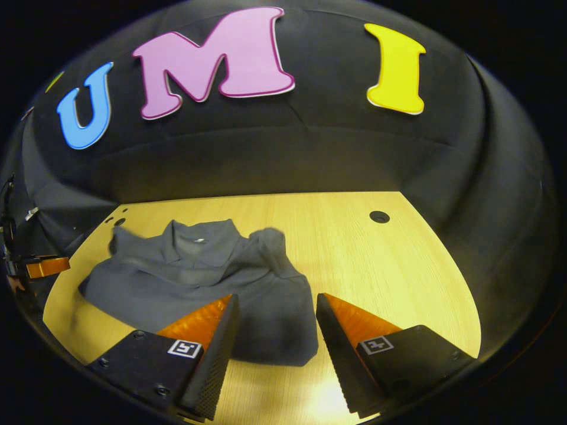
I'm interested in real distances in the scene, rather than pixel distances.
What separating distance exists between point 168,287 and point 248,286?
149 mm

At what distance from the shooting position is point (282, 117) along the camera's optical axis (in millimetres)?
359

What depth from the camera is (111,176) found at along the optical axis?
0.422m

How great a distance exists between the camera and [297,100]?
32.6 centimetres

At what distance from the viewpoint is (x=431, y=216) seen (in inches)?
19.57

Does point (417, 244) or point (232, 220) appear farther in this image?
point (232, 220)

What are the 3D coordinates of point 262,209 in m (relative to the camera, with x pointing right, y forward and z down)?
(-0.054, 0.484, -0.008)

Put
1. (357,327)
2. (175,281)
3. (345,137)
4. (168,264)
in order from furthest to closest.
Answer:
(345,137)
(168,264)
(175,281)
(357,327)

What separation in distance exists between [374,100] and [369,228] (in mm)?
323

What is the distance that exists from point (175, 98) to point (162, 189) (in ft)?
1.132

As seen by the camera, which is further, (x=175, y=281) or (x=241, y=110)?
(x=241, y=110)

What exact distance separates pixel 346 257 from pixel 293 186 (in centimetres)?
27.4

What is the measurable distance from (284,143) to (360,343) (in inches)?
17.04

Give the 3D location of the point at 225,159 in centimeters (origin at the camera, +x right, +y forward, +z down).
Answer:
(-14.5, 44.8, -15.3)

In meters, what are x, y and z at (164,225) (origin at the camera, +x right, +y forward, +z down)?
(-0.334, 0.458, 0.041)

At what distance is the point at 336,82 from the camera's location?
0.939 ft

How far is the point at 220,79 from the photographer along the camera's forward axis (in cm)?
27.7

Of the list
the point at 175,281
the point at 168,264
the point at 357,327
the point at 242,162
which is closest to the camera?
the point at 357,327

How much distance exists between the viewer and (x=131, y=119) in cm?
30.6

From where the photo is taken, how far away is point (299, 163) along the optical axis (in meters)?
0.458

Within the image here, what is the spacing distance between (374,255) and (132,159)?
2.232ft

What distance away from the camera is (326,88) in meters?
0.301

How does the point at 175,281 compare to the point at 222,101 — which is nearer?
the point at 175,281
